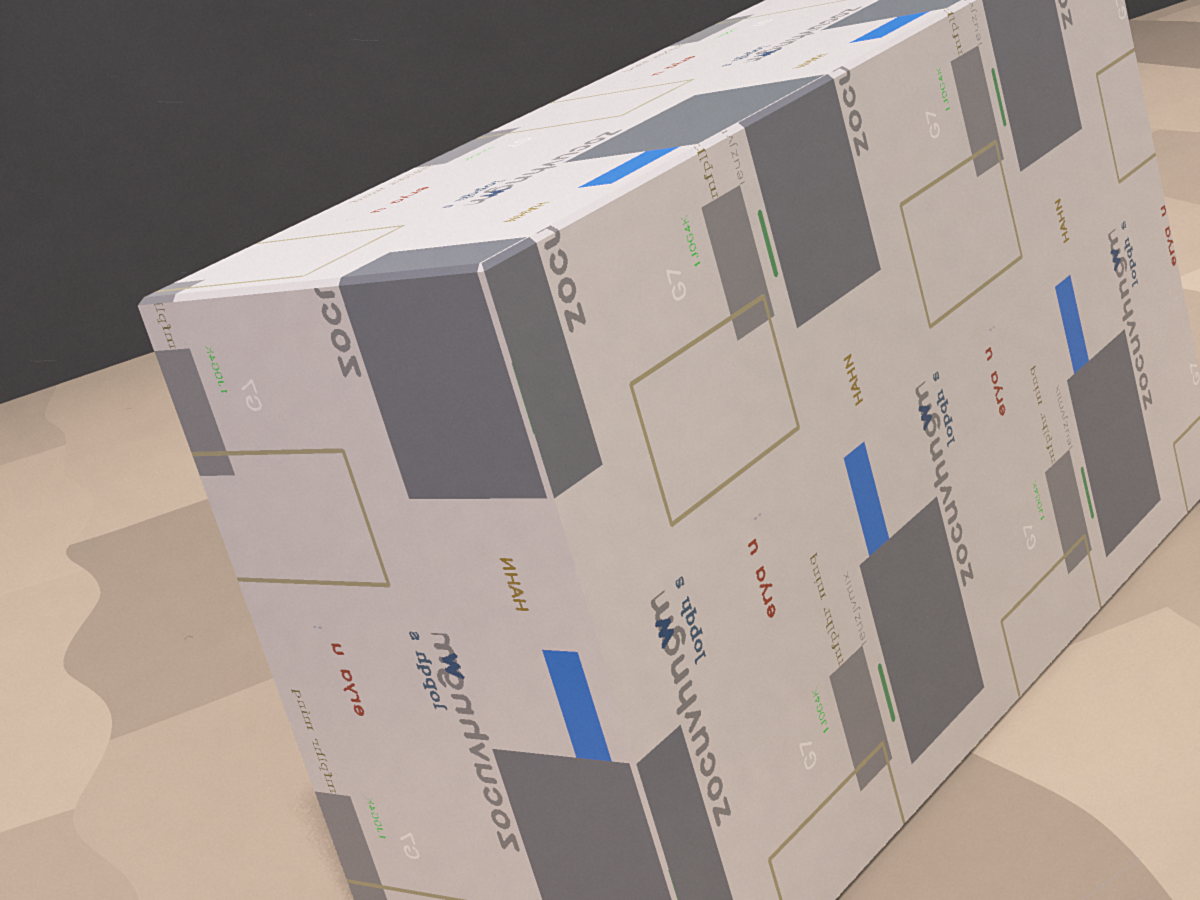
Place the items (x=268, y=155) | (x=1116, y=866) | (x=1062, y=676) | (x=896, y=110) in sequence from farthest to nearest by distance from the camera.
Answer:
(x=268, y=155) > (x=1062, y=676) > (x=896, y=110) > (x=1116, y=866)

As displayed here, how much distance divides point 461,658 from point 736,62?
0.110 meters

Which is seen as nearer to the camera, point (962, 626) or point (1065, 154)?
point (962, 626)

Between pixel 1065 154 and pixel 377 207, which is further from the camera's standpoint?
pixel 1065 154

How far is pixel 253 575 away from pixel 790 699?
7.4 centimetres

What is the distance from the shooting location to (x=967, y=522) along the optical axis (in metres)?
0.312

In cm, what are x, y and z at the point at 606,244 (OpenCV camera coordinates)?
(0.1, -2.5, 24.8)

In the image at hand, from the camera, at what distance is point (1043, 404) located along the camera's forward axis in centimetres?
33.0

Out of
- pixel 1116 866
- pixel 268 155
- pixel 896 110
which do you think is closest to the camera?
pixel 1116 866

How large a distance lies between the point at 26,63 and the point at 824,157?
50.8cm

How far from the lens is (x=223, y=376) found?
268 millimetres

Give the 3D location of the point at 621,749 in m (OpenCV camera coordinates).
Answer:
(0.003, 0.036, 0.252)

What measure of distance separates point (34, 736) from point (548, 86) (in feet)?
1.353

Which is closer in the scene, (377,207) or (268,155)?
(377,207)

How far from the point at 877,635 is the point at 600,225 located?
3.13 inches

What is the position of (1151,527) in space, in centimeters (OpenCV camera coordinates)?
(9.5, 1.3, 35.9)

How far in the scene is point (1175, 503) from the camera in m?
0.366

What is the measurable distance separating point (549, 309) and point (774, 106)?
0.055m

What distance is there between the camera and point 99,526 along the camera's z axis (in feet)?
1.847

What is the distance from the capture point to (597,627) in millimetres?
246

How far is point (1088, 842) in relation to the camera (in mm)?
280

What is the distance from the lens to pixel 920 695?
0.301 metres

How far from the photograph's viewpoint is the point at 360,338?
249 millimetres
